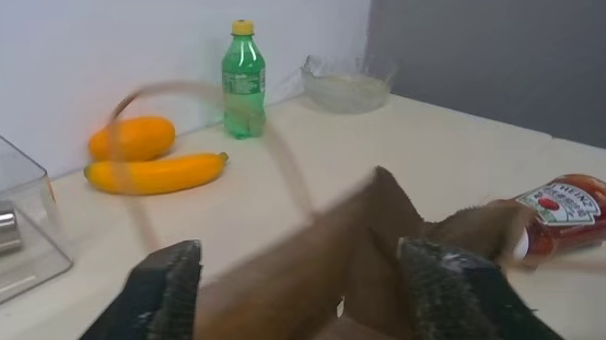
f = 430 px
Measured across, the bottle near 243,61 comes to 5.8 cm.
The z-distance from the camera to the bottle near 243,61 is 59.0 cm.
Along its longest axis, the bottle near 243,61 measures 16.6 cm.
